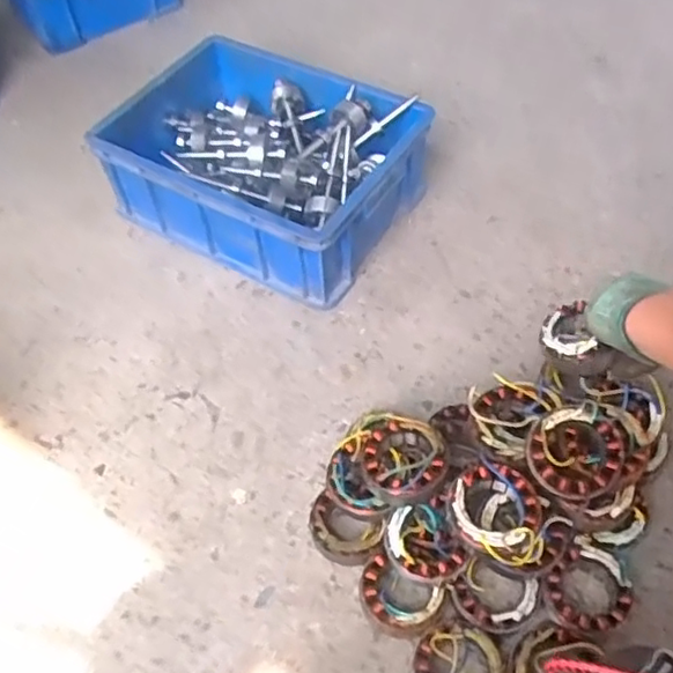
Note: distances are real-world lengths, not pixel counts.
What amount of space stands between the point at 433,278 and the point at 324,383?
23.4cm

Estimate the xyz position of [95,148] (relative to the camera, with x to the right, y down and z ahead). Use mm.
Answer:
(-332, -259, 992)

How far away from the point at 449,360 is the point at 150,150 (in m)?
0.500

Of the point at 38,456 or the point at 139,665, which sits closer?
the point at 139,665

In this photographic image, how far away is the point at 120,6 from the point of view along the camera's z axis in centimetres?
139.2

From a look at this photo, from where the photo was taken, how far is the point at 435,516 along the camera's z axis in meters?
0.723

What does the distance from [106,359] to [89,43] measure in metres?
0.737

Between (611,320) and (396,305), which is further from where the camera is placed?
(396,305)

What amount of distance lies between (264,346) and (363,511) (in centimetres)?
29.7

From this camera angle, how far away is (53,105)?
4.200 feet

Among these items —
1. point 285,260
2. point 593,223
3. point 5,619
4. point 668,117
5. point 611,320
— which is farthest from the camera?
point 668,117

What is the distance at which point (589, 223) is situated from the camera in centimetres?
107.4

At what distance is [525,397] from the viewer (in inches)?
29.30

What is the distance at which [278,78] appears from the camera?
3.696ft

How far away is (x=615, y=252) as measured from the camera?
1047 mm

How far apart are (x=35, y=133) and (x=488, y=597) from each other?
1047 millimetres

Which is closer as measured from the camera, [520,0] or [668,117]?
[668,117]

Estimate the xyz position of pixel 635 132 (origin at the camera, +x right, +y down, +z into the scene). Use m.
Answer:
(0.495, -0.338, 1.191)

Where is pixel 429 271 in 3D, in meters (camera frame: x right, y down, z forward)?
(0.132, -0.093, 1.024)

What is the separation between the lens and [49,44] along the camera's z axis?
4.573 feet

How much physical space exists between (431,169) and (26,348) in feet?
2.125

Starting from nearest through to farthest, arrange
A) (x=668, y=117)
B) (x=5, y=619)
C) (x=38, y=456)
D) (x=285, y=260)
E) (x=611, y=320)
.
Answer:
(x=611, y=320)
(x=5, y=619)
(x=38, y=456)
(x=285, y=260)
(x=668, y=117)

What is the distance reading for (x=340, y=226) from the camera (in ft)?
3.000
